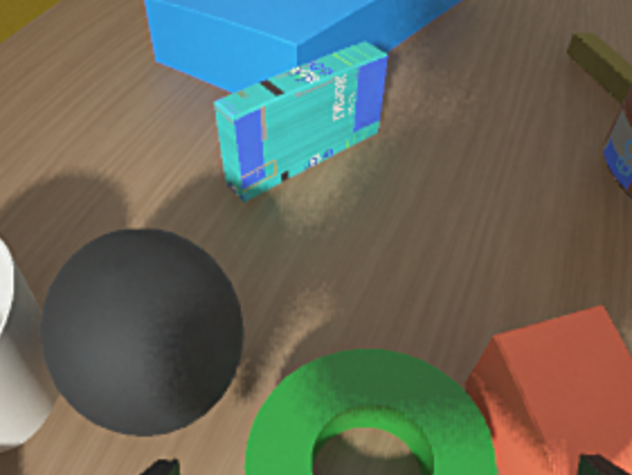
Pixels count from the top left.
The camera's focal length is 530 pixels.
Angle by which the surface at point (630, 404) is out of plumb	90°
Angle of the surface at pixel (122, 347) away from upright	53°
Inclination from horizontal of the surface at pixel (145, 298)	23°
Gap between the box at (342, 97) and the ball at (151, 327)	4.8 cm
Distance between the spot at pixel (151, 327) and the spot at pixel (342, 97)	12.6 cm
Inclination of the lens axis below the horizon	51°
